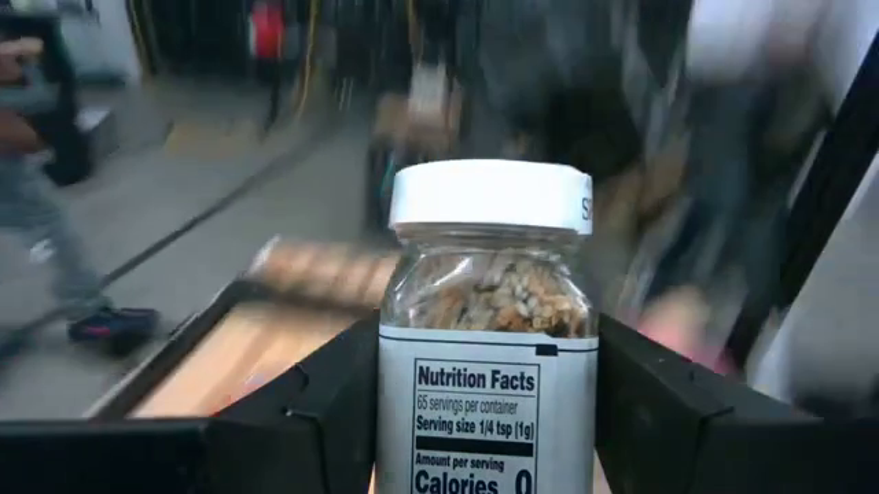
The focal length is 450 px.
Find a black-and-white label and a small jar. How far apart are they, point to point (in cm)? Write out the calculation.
Black-and-white label: pixel (486, 393), depth ≈ 8.1 cm
Small jar: pixel (489, 328), depth ≈ 8.2 cm
Difference across the image ≈ 1.2 cm
Depth difference = 8.2 - 8.1 = 0.1 cm
Distance = √(difference across the image² + depth difference²) = √(1.2² + 0.1²) = 1.2 cm
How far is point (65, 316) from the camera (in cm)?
197.5
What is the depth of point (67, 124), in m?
3.018
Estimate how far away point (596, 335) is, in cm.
8.7
